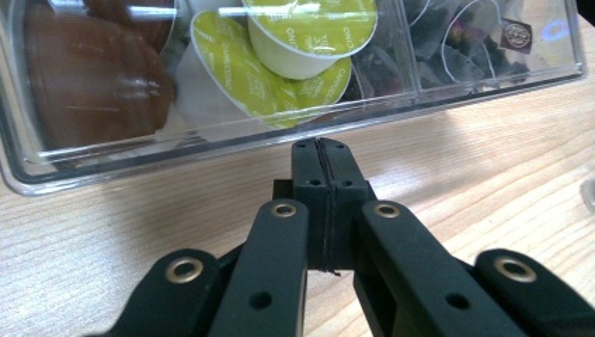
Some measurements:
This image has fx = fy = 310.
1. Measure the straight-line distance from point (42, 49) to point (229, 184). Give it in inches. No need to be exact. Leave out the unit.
4
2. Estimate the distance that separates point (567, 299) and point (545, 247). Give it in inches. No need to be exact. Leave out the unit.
8
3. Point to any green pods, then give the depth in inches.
(309, 32), 4 in
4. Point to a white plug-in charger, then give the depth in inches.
can't see any white plug-in charger
